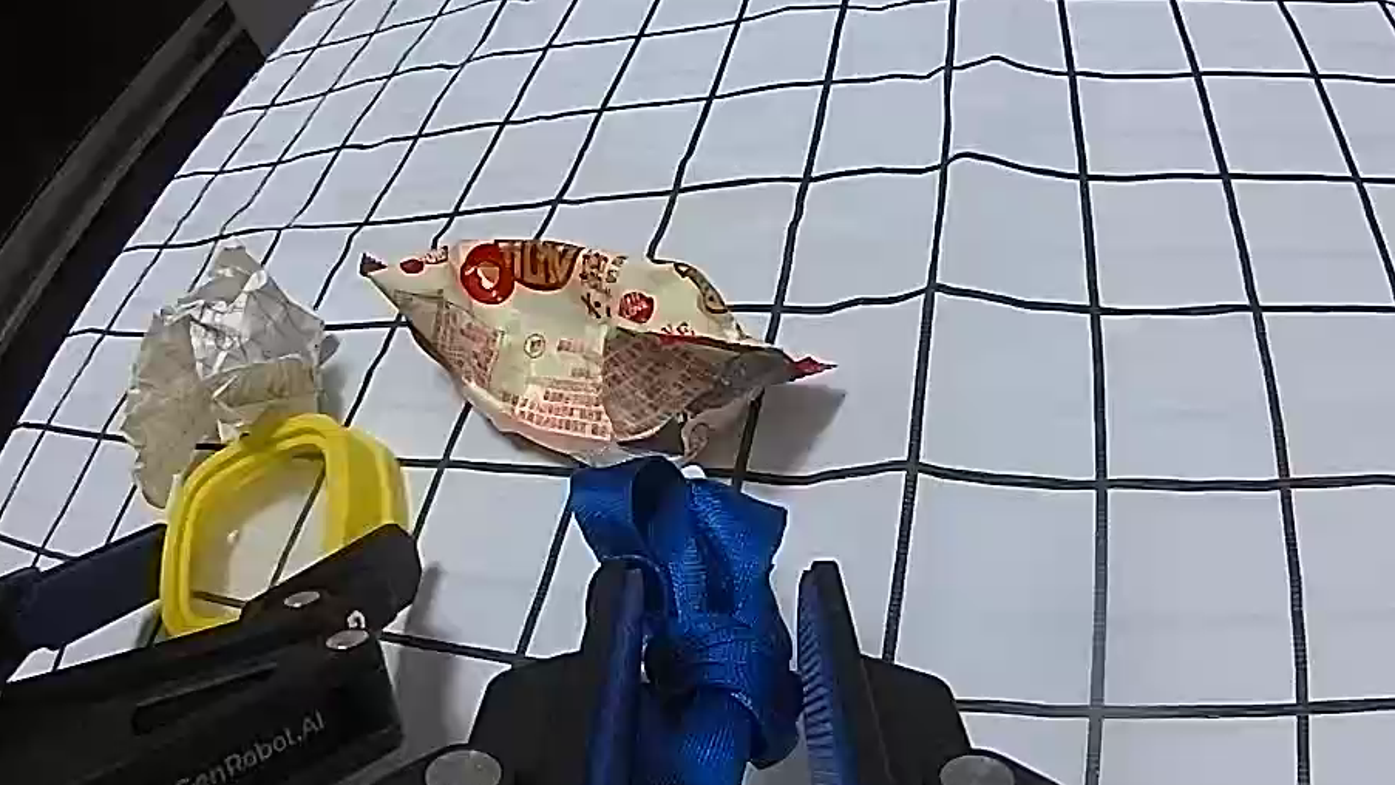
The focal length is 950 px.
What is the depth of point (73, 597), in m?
0.188
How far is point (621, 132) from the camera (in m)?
0.298
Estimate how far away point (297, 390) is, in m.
0.239
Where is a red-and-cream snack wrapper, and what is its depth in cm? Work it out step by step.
Location: (584, 353)
Endpoints: (571, 456), (605, 251)
Size in the image = sqrt((605 - 571)**2 + (456 - 251)**2) = 208 px
Actual size ~ 4.4 cm
Depth = focal length * actual size / size in the image = 950 * 4.4 / 208 = 20.1 cm
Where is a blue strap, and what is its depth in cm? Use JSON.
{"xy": [722, 702], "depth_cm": 11.5}
